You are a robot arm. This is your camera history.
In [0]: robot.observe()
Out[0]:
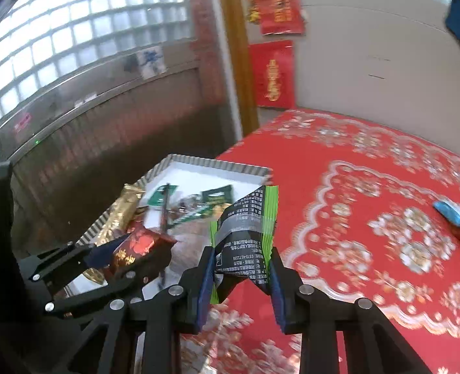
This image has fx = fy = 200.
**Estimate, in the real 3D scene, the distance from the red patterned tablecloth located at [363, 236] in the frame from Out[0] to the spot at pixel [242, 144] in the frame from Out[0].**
Straight line: 33.2 cm.

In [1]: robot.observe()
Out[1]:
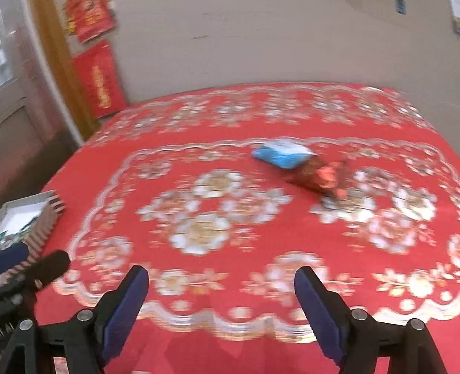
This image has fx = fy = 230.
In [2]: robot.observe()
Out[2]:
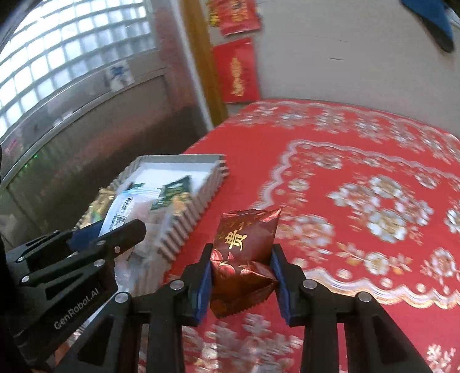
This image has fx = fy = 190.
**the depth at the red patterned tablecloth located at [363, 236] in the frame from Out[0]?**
Close to 21.8 cm.

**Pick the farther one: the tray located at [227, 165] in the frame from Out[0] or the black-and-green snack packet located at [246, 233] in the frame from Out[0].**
The tray is deeper.

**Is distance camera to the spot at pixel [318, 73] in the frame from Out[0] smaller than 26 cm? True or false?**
False

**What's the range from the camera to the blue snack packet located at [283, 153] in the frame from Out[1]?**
Estimated at 25.1 cm.

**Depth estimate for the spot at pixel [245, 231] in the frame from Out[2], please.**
Its depth is about 10.6 cm.

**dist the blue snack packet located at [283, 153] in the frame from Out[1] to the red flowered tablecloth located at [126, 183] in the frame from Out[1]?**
It's about 23.1 cm.

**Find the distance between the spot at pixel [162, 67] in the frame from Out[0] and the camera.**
46.1 cm from the camera.

